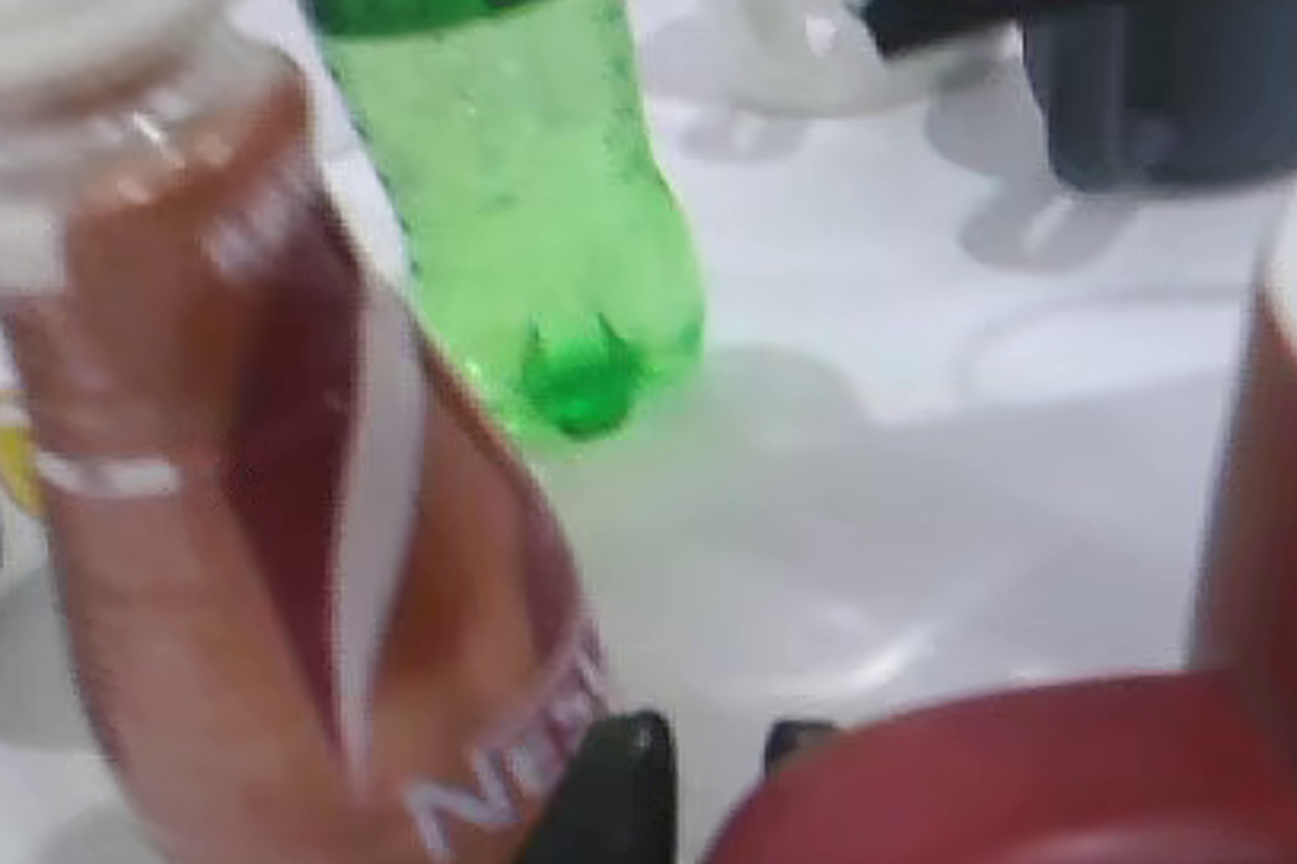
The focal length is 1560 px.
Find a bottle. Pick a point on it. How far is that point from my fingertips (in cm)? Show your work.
Where the fingertips would meet: at (709, 824), depth ~ 12.0 cm
Bottle: at (336, 655), depth ~ 14.9 cm
Ahead = object depth - fingertip depth = 14.9 - 12.0 = 2.9 cm
Right of the fingertips ~ -3.5 cm
Down from the fingertips ~ -0.8 cm
Distance = sqrt(ahead**2 + right**2 + down**2) = sqrt(2.9**2 + (-3.5)**2 + (-0.8)**2) = 4.6 cm
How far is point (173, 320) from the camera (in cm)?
13.6
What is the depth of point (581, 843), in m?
0.096
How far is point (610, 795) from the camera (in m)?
0.102
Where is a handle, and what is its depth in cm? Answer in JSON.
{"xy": [951, 833], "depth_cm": 7.4}
